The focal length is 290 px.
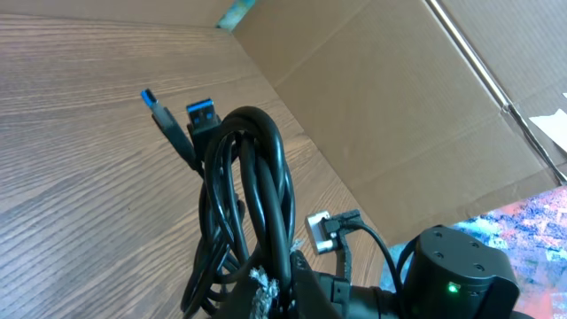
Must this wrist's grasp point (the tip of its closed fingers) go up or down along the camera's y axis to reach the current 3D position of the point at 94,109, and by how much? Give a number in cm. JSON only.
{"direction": "up", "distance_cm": 10.8}

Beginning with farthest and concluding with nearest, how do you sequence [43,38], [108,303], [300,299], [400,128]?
[400,128] → [43,38] → [108,303] → [300,299]

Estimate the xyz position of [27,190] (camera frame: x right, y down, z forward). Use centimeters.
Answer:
(-28.3, 3.3, 31.4)

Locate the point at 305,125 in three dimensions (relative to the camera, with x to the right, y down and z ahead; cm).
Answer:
(6.1, -10.1, 84.6)

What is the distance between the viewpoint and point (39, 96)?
1.226 feet

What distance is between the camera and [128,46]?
53.1 cm

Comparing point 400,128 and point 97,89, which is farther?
point 400,128

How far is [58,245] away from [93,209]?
5.4 cm

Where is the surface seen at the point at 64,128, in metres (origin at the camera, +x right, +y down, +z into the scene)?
(-0.289, -0.041, 0.374)

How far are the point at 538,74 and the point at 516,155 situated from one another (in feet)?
0.57

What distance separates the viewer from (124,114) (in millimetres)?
450

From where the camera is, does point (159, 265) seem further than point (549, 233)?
No

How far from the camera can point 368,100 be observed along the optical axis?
74.2cm

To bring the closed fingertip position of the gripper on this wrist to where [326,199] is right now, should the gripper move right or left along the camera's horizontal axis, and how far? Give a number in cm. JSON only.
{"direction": "right", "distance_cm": 10.9}

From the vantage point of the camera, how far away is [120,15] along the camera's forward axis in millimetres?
537

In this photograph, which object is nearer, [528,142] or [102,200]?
[102,200]

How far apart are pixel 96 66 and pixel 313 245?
1.443ft

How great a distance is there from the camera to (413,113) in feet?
2.32

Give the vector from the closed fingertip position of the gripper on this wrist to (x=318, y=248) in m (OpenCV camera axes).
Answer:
(0.035, 0.054, 0.188)

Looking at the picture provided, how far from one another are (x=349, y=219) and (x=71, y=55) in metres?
0.47

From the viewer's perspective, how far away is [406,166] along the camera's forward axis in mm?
757

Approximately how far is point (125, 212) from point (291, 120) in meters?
0.54

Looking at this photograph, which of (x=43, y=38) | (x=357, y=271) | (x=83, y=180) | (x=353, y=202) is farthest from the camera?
(x=353, y=202)

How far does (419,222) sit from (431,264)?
640mm

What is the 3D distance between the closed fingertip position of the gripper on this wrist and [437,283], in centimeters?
17.6

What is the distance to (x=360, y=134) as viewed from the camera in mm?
783

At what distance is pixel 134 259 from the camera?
354 millimetres
